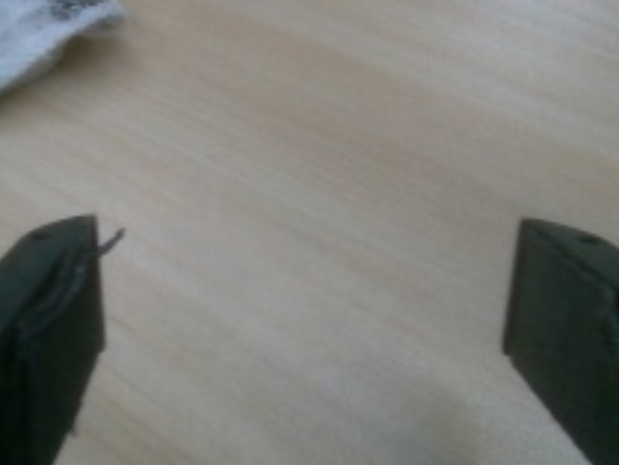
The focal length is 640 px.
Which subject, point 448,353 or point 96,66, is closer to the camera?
point 448,353

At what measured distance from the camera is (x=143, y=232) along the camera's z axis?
147 mm

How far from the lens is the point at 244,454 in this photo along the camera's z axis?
121 millimetres

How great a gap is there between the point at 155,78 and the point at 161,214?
0.044 meters

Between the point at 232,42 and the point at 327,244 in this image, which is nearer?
the point at 327,244

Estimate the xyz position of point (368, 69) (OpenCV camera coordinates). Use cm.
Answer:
(1.5, -4.3, 17.1)

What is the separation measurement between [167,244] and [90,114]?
0.154ft

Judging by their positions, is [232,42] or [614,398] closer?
[614,398]

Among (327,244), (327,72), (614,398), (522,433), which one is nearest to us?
(614,398)

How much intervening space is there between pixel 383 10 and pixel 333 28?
1.6cm

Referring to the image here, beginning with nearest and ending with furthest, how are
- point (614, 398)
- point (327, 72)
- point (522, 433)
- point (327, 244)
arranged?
point (614, 398), point (522, 433), point (327, 244), point (327, 72)

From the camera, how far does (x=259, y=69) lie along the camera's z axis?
0.565 feet

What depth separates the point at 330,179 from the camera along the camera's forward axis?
0.153 m

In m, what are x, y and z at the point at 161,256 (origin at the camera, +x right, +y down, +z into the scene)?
(-0.034, 0.005, 0.143)

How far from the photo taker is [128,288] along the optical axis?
0.139 m

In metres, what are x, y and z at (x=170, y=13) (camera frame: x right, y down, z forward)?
(-0.041, -0.064, 0.183)

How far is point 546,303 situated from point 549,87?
0.091 meters

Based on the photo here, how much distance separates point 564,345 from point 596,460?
14 millimetres

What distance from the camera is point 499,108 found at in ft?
0.534

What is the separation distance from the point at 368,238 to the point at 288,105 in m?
0.044

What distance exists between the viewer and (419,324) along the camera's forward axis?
0.439ft

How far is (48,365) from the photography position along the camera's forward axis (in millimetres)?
70

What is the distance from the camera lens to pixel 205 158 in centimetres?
15.8
